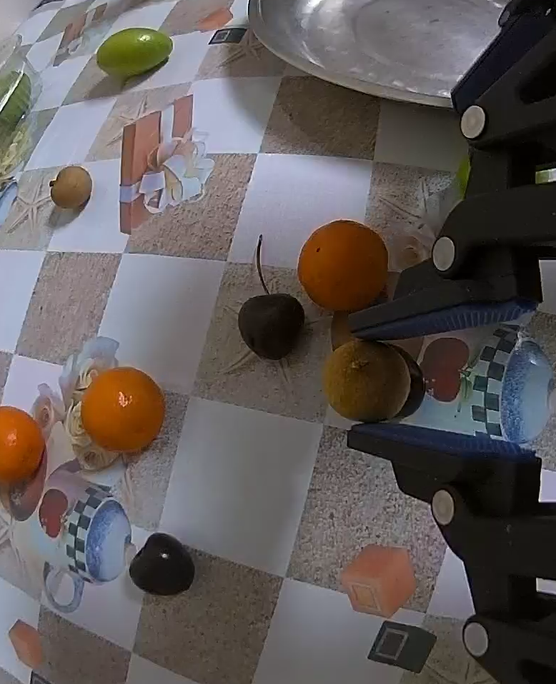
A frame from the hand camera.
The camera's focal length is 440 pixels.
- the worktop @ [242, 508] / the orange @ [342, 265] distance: 108 mm
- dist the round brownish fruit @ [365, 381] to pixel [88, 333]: 158 mm
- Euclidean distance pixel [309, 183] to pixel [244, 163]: 40 mm
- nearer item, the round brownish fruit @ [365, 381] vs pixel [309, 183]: the round brownish fruit @ [365, 381]
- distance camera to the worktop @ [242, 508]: 177 mm
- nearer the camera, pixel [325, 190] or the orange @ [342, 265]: the orange @ [342, 265]
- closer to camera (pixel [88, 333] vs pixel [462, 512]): pixel [462, 512]
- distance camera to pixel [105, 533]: 187 mm
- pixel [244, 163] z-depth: 225 mm
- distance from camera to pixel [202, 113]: 244 mm
